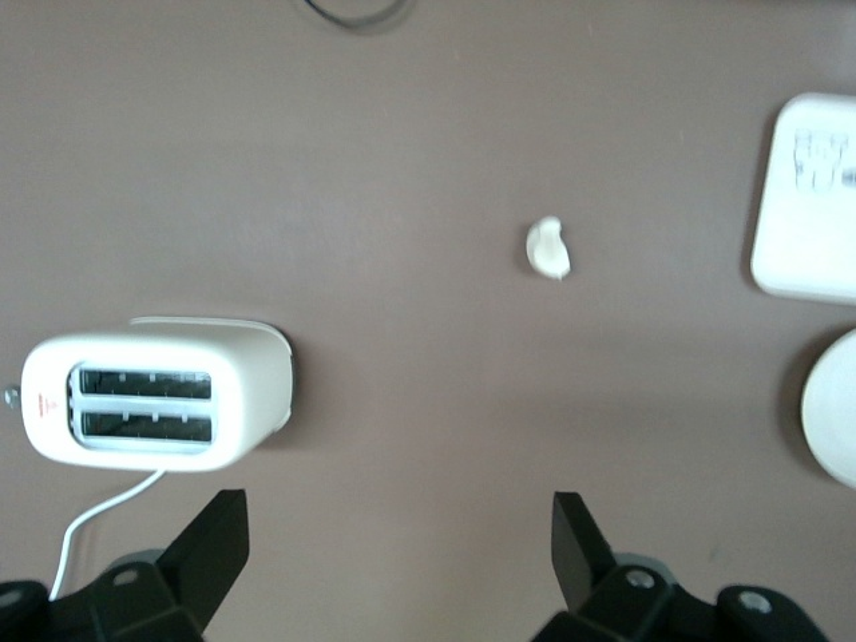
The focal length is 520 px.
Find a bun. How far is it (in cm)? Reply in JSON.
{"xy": [546, 249], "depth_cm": 59.7}
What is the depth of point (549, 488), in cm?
64.6
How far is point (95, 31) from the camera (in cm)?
60.9
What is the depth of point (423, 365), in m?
0.636
